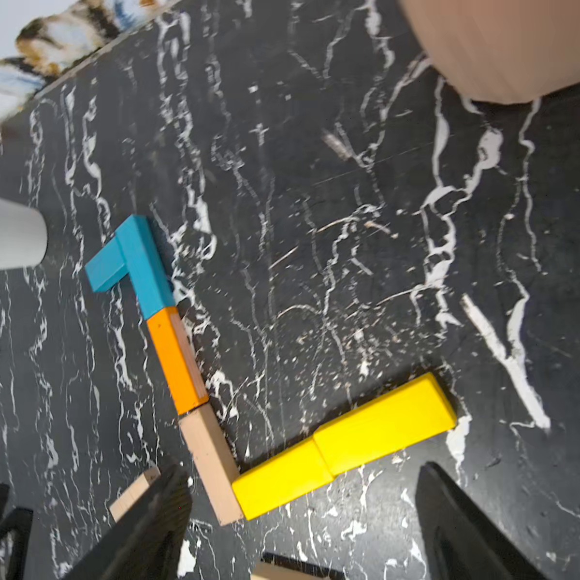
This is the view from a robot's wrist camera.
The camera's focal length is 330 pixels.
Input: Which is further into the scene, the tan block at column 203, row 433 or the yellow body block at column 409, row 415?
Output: The tan block
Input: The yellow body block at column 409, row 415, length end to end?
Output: 91 mm
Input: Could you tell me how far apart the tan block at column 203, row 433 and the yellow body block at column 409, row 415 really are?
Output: 176 mm
